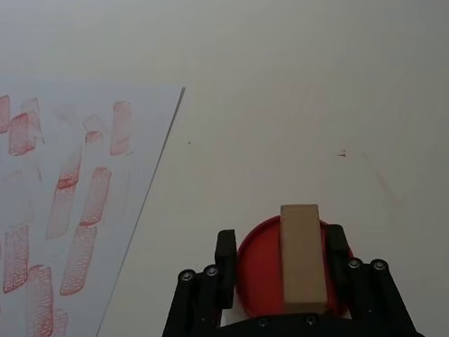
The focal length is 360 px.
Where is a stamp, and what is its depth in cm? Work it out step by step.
Position in the image: (301, 259)
Opposite edges: (282, 260), (323, 257)
Size in the image = sqrt((323 - 282)^2 + (260 - 257)^2) = 41 px
Real size ≈ 1.8 cm
Depth = focal length * real size / size in the image = 360 * 1.8 / 41 = 15.8 cm
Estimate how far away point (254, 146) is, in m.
0.240
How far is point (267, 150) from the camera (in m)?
0.238
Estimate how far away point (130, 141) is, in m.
0.246
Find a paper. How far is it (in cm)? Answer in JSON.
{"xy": [65, 204], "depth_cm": 22.1}
